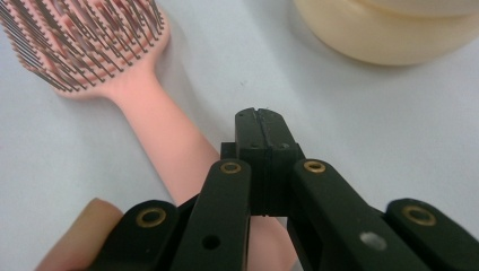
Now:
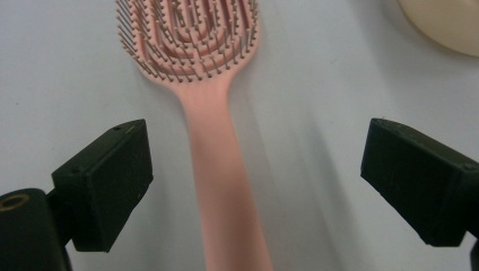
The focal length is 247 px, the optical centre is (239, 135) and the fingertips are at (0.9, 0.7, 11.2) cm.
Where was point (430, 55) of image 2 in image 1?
[342, 68]
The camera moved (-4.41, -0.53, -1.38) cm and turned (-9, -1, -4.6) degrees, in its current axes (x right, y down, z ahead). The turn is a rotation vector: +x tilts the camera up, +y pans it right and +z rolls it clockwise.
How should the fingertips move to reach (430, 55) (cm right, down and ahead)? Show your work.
In image 1: (342, 68)
Lens distortion: small
With the camera's turn undone = (342, 68) rotated by (9, 1, 4.6) degrees = (360, 33)
Parallax in x = 360 - 430 = -70 px
Pixels from centre = 360 - 239 = 121 px
Depth = (focal length * move right - pixels from centre * move ahead) / parallax = (247 * (-4.41) - 121 * (-1.38)) / (-70) = (-1089.27 - (-166.98)) / (-70) = -922.29 / (-70) = 13.2 cm
Right of the camera ≈ 10.4 cm
Down from the camera ≈ -4.3 cm
From the fingertips = (right, down, depth) - fingertips = (10.4, -4.3, 13.2) - (0.9, 0.7, 11.2) = (9.5, -5.0, 2.0) cm
Between the fingers? no
